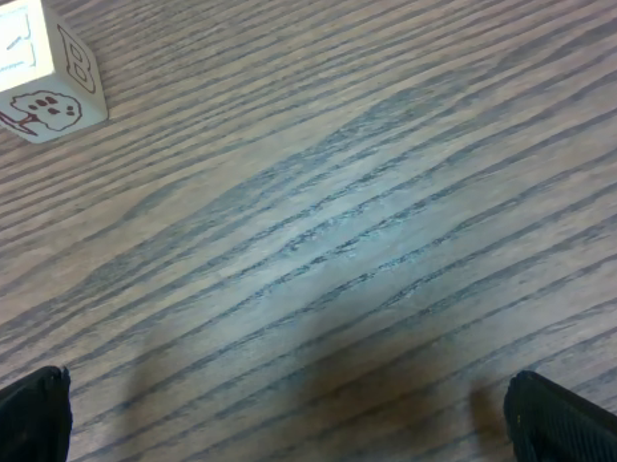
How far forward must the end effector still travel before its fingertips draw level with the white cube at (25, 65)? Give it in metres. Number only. 0.063
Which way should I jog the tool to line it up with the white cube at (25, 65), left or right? left
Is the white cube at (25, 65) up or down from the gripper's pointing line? up
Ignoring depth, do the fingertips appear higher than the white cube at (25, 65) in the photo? no
